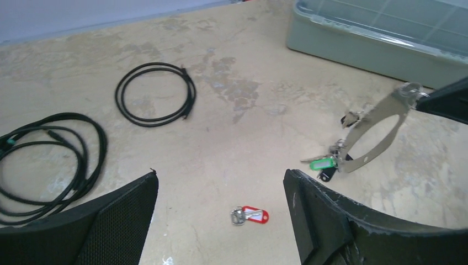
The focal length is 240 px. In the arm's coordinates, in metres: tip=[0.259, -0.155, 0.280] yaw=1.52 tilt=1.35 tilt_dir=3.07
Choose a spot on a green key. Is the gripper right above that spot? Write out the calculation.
Green key: at (325, 163)
Where the gripper would land: (215, 230)
Error right in the image ≈ 0.198 m
Error up in the image ≈ 0.116 m
Image right, in the arm's axes = (cos(yaw), sin(yaw)) = (cos(1.52), sin(1.52)) = (0.051, 0.999)
Image up, in the arm's axes = (-sin(yaw), cos(yaw)) = (-0.999, 0.051)
Move = error right × image right + error up × image up = 0.198 × (0.051, 0.999) + 0.116 × (-0.999, 0.051) = (-0.106, 0.204) m
Target = tip + move = (0.259, -0.155) + (-0.106, 0.204) = (0.153, 0.049) m
Length of the move = √((-0.106)² + 0.204²) = 0.230 m
Lined up (within 0.02 m)? 0.230 ≥ 0.02, so no
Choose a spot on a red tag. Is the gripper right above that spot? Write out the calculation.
Red tag: at (260, 218)
Where the gripper would land: (215, 230)
Error right in the image ≈ 0.075 m
Error up in the image ≈ 0.020 m
Image right, in the arm's axes = (cos(yaw), sin(yaw)) = (cos(1.52), sin(1.52)) = (0.051, 0.999)
Image up, in the arm's axes = (-sin(yaw), cos(yaw)) = (-0.999, 0.051)
Move = error right × image right + error up × image up = 0.075 × (0.051, 0.999) + 0.020 × (-0.999, 0.051) = (-0.016, 0.076) m
Target = tip + move = (0.259, -0.155) + (-0.016, 0.076) = (0.243, -0.079) m
Length of the move = √((-0.016)² + 0.076²) = 0.078 m
Lined up (within 0.02 m)? 0.078 ≥ 0.02, so no
